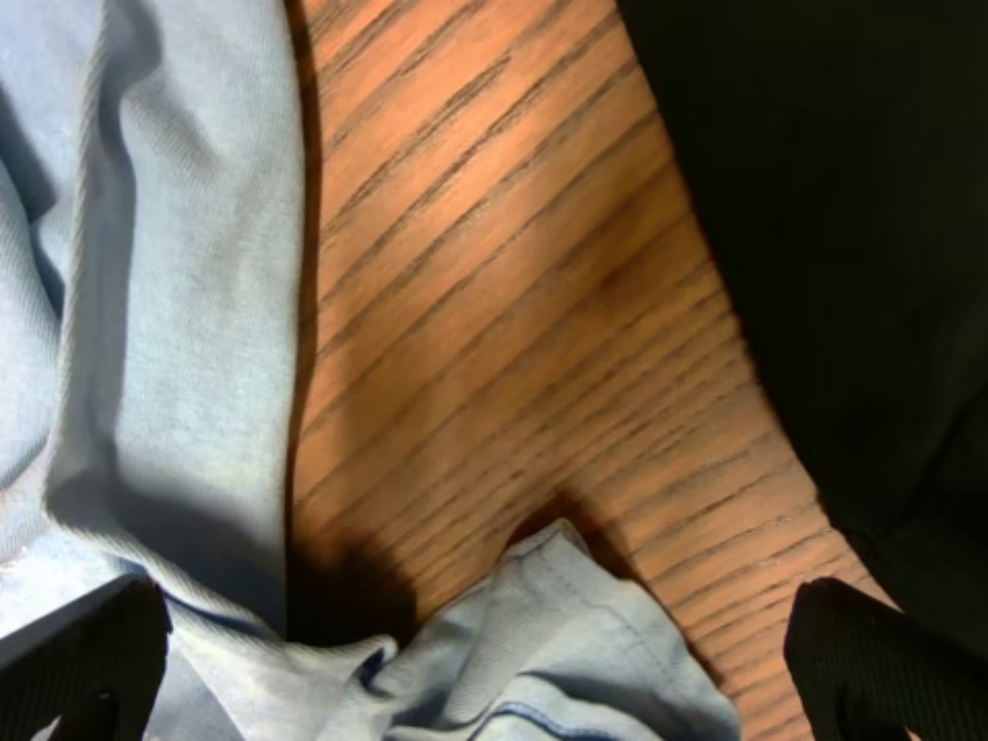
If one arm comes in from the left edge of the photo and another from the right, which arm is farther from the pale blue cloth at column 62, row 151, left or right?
right
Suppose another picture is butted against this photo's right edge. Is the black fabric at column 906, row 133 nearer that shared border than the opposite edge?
yes
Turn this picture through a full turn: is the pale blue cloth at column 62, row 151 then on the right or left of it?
left
